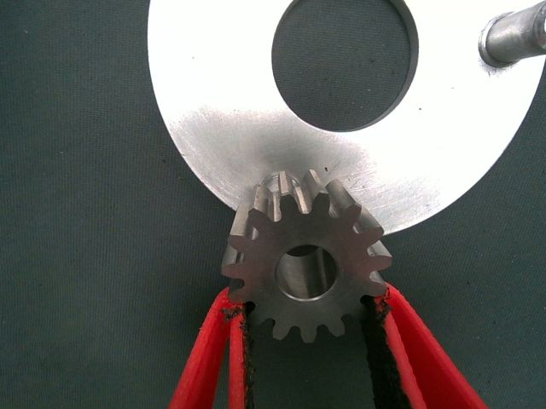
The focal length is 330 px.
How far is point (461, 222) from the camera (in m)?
0.133
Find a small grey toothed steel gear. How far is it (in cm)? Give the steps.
Position in the image: (327, 232)
Opposite edges: (255, 304), (359, 204)
Apparent span = √((359 − 255)² + (304 − 204)²) = 144 px
Real span ≈ 3.5 cm
Depth = focal length × real span / apparent span = 330 × 3.5 / 144 = 8.0 cm
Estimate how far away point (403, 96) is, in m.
0.115
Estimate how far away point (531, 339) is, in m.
0.148
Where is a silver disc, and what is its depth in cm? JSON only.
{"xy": [406, 165], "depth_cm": 12.2}
